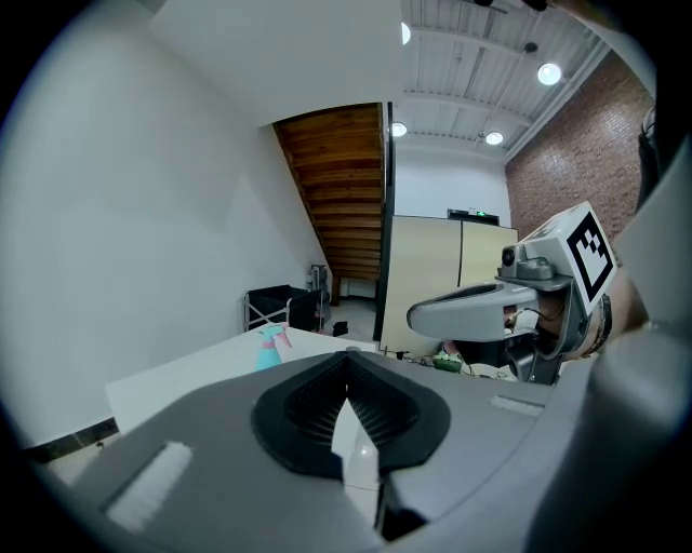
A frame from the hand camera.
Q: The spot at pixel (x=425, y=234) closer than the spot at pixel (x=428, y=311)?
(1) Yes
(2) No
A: 2
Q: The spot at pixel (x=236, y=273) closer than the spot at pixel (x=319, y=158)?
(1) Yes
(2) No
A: 1
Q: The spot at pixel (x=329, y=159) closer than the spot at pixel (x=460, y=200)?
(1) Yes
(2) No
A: 1
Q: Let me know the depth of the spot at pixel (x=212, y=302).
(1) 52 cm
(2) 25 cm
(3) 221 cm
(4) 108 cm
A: 4
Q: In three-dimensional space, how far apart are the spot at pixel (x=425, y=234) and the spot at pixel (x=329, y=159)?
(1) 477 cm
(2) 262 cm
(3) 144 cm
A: 3
